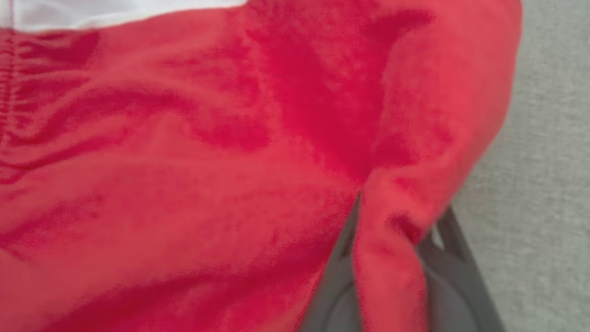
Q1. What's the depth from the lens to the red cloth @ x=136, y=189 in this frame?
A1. approx. 14.3 cm

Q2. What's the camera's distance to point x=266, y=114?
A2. approx. 15.1 cm

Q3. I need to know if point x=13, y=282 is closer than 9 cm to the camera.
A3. no

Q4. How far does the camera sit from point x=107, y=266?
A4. approx. 13.0 cm

